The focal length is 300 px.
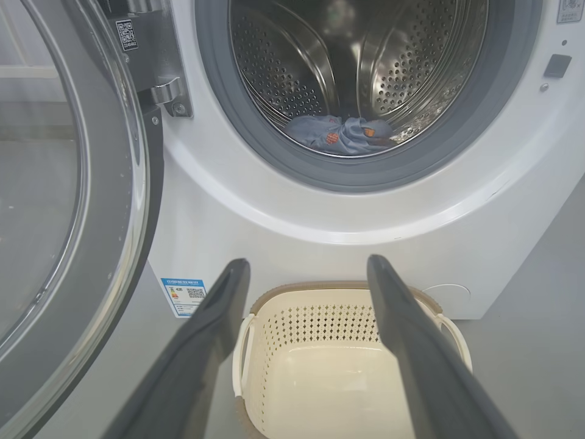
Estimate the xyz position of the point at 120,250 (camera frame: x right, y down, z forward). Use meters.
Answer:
(-0.106, 0.020, 0.191)

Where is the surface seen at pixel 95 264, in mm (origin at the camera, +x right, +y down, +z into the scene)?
(-127, 30, 201)

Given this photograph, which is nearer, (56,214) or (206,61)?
(56,214)

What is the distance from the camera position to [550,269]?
2.153ft

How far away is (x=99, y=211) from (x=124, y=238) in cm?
3.4

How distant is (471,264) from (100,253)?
47.0cm

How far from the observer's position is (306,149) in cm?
40.7

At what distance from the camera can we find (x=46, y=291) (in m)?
0.20

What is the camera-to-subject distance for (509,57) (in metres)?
0.27

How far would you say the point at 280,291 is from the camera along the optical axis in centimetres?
45.9

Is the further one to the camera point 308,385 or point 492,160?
point 308,385

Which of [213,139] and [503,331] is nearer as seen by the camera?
[213,139]

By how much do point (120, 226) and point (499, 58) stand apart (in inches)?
14.56

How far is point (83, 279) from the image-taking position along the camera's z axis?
19.9cm

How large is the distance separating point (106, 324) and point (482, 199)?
0.41 m

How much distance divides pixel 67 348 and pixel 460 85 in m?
0.43

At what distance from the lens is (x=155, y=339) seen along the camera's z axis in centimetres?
53.9

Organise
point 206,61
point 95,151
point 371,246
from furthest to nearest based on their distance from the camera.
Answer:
point 371,246
point 206,61
point 95,151

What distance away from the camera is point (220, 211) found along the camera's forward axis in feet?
1.27

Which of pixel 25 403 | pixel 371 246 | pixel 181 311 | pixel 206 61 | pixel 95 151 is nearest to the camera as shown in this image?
pixel 25 403

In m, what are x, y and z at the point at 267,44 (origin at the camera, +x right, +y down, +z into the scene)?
(-0.044, -0.312, 0.523)

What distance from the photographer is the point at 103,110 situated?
18.0cm

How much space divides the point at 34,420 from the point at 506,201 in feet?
1.54
